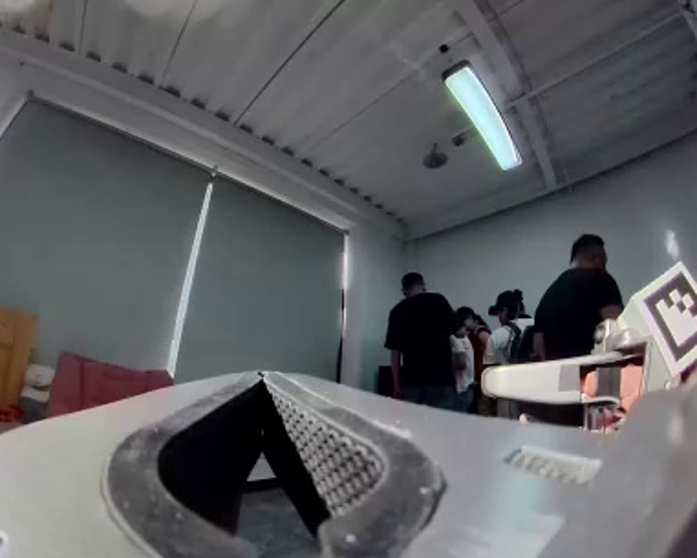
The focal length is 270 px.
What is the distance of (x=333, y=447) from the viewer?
0.240ft

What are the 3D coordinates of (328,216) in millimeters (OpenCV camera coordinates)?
(-207, -690, 3043)

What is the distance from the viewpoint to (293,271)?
262.7cm

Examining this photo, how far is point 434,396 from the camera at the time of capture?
1.808 m

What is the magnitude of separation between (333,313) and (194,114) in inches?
92.45

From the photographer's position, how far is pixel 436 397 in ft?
5.912

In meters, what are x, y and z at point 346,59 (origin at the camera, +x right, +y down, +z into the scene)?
(0.081, -1.480, 1.580)

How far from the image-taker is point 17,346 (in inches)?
29.14

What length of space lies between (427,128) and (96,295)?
9.452 feet

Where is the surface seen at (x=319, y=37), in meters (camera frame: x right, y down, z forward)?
(-0.083, -1.538, 1.398)

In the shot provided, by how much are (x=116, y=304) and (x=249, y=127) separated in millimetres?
1843

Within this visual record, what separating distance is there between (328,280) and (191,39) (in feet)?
8.284

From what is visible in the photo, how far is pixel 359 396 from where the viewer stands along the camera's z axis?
0.094m

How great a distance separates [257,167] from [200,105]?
754 millimetres

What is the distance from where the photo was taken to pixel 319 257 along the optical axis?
294.7 cm

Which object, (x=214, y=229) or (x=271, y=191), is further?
(x=271, y=191)

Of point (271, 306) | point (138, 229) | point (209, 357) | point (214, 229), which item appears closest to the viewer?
point (138, 229)

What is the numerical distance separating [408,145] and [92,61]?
280.0cm

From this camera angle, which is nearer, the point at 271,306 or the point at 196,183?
the point at 196,183

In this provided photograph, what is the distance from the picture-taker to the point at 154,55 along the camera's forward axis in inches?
48.59

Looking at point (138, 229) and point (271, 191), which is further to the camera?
point (271, 191)

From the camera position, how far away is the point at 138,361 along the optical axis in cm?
143.6

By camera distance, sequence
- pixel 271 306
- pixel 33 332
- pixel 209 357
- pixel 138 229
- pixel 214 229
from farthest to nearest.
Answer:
1. pixel 271 306
2. pixel 214 229
3. pixel 209 357
4. pixel 138 229
5. pixel 33 332
